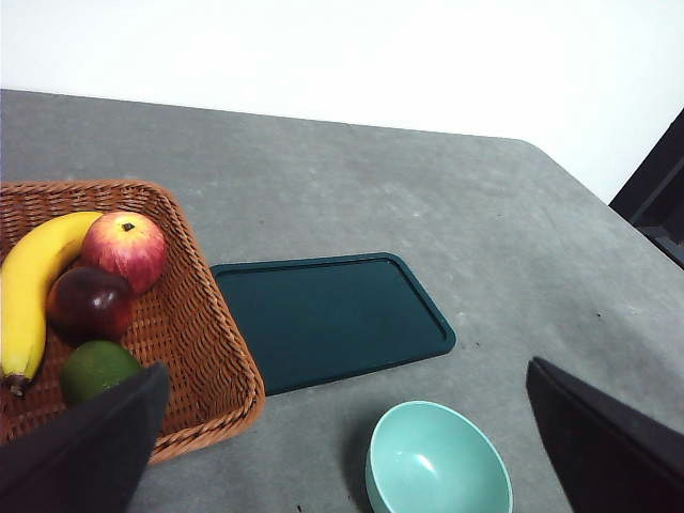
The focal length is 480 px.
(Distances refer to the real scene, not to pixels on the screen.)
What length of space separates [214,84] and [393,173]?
329 millimetres

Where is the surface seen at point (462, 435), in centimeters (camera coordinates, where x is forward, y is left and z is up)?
(42.7, -9.8, -15.7)

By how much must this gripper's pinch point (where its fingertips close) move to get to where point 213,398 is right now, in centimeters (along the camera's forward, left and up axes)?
(26.8, 11.1, -8.4)

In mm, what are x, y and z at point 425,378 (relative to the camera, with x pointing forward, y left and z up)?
(518, -81, -130)

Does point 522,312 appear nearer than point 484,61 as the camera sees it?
Yes

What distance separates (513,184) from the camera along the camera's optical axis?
39.08 inches

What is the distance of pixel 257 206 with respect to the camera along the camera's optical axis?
64.7cm

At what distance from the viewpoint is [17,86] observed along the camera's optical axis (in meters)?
0.655

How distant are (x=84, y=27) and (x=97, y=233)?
387 mm

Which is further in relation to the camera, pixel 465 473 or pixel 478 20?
pixel 478 20

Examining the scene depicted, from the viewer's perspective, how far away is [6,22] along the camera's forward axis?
1.967 ft

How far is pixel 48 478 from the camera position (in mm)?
81

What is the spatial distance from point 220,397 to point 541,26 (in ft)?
3.172

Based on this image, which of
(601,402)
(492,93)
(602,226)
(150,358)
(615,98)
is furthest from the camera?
(615,98)

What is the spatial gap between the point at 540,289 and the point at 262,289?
429 mm

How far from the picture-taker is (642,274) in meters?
0.883

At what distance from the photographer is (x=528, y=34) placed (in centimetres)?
98.8

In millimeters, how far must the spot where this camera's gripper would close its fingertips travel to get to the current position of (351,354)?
388

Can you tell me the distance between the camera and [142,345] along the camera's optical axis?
16.58 inches

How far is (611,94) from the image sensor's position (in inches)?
49.12

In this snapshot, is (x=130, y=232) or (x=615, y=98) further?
(x=615, y=98)

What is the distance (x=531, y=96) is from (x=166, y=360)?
3.345 feet

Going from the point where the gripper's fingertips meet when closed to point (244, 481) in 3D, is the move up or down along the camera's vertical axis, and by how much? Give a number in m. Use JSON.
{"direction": "down", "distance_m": 0.144}

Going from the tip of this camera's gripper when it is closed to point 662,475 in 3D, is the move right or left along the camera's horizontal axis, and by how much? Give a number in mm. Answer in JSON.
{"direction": "right", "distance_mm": 47}

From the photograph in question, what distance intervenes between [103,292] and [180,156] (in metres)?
0.340

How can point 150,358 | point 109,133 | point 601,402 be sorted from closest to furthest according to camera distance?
point 601,402
point 150,358
point 109,133

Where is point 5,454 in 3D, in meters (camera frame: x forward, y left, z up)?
(0.081, 0.057, -0.033)
